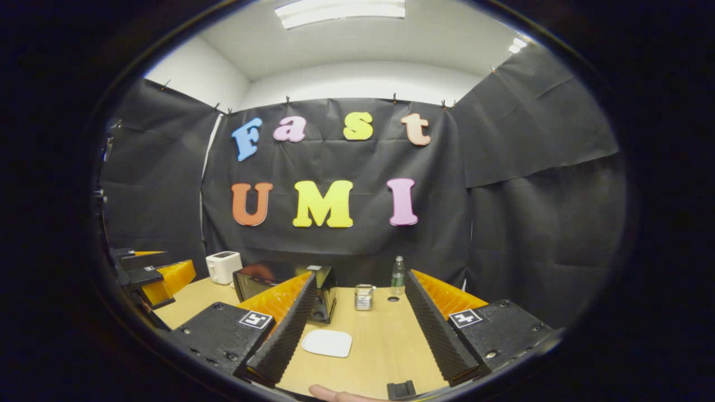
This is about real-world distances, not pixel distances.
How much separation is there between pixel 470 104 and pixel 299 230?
150.9cm

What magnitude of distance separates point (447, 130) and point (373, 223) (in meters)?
0.940

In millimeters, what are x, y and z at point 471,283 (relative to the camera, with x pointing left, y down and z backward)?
(-689, 551, -851)

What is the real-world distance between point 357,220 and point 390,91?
127.9 centimetres

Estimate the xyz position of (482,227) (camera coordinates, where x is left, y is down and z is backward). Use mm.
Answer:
(-704, 148, -844)

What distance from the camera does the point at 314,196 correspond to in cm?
105.6

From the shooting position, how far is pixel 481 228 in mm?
858

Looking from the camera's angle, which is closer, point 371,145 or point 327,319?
point 327,319

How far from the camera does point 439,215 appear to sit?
1.018 m

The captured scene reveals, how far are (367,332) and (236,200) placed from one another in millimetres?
1151

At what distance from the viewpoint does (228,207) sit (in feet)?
3.292

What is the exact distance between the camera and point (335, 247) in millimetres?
995

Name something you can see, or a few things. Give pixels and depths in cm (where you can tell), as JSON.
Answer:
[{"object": "wire holder", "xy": [363, 297]}, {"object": "bottle", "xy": [397, 276], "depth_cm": 75.2}, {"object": "white plate", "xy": [327, 343]}]

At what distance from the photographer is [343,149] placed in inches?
44.01

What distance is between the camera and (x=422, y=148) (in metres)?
1.106

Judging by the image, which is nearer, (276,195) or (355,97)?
(276,195)

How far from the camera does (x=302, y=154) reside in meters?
1.094
